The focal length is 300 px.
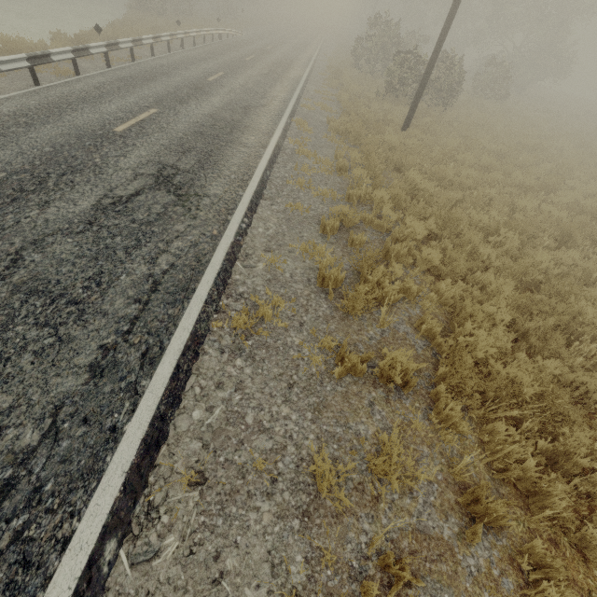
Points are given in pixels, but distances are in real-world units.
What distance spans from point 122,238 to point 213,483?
12.4ft

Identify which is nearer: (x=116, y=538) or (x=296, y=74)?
(x=116, y=538)

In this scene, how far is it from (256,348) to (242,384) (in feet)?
1.78

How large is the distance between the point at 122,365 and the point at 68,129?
273 inches

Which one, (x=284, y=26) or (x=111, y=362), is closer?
(x=111, y=362)

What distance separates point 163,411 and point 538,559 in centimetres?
388

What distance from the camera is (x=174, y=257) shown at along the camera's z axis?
4.56 meters

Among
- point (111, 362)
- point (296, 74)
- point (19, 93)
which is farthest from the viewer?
point (296, 74)

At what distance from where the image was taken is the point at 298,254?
5492mm

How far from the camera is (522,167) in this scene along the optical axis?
39.7ft

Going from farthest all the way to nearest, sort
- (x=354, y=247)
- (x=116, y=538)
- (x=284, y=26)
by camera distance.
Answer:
(x=284, y=26) > (x=354, y=247) > (x=116, y=538)

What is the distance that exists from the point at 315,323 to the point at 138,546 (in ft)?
9.78

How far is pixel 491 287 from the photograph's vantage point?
514cm

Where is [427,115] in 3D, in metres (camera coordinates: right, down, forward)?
(6.58, -9.34, 15.21)

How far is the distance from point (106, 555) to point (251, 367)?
1998mm

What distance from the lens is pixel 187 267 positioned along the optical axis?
4488 mm

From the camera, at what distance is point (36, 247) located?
4.13 meters

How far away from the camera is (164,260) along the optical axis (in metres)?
4.47

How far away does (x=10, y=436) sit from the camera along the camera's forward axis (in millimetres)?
2578

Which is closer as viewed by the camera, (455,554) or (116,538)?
(116,538)

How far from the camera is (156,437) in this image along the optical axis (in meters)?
2.87

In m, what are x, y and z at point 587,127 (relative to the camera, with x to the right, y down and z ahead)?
(19.83, -11.76, 20.50)

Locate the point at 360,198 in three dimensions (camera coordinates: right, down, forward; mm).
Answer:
(1541, -2491, 7414)
